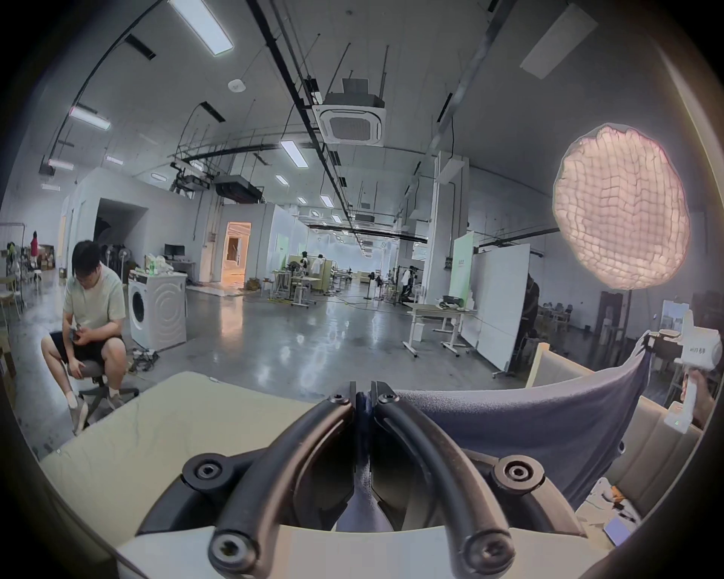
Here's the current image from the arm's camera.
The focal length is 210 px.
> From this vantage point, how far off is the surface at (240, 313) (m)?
3.937 meters
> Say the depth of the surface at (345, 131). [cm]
273.0 centimeters
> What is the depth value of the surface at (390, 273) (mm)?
6990 millimeters
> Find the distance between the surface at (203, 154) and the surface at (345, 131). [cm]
425.0 centimeters
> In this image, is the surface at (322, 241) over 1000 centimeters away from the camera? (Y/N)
N
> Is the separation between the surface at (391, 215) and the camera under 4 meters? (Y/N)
N
